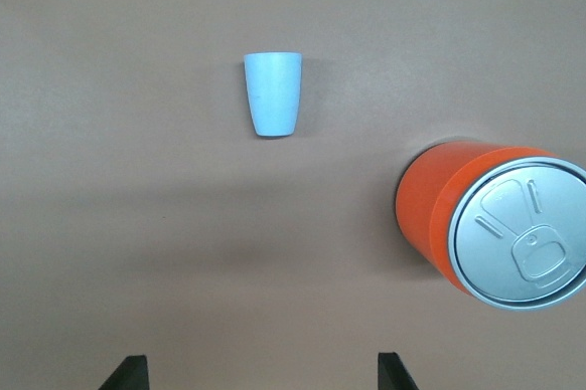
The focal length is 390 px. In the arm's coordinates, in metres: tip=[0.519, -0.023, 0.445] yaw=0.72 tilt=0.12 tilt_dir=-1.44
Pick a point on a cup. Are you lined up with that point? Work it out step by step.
Cup: at (272, 72)
Where the gripper would land: (297, 194)
Gap right in the picture ~ -0.028 m
Gap up in the picture ~ 0.170 m
Picture right, in the arm's axes = (cos(yaw), sin(yaw)) = (cos(0.72), sin(0.72)) = (0.752, 0.659)
Picture up, in the arm's axes = (-sin(yaw), cos(yaw)) = (-0.659, 0.752)
Move = gap right * picture right + gap up * picture up = -0.028 * (0.752, 0.659) + 0.170 * (-0.659, 0.752) = (-0.133, 0.109) m
Target = tip + move = (0.519, -0.023) + (-0.133, 0.109) = (0.386, 0.086) m
Length of the move = sqrt((-0.133)**2 + 0.109**2) = 0.172 m
Lined up (within 0.02 m)? 0.172 >= 0.02, so no
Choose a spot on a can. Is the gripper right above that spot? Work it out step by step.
Can: at (506, 220)
Where the gripper would land: (297, 194)
Gap right in the picture ~ 0.222 m
Gap up in the picture ~ 0.002 m
Picture right, in the arm's axes = (cos(yaw), sin(yaw)) = (cos(0.72), sin(0.72)) = (0.752, 0.659)
Picture up, in the arm's axes = (-sin(yaw), cos(yaw)) = (-0.659, 0.752)
Move = gap right * picture right + gap up * picture up = 0.222 * (0.752, 0.659) + 0.002 * (-0.659, 0.752) = (0.166, 0.148) m
Target = tip + move = (0.519, -0.023) + (0.166, 0.148) = (0.685, 0.125) m
Length of the move = sqrt(0.166**2 + 0.148**2) = 0.222 m
Lined up (within 0.02 m)? 0.222 >= 0.02, so no
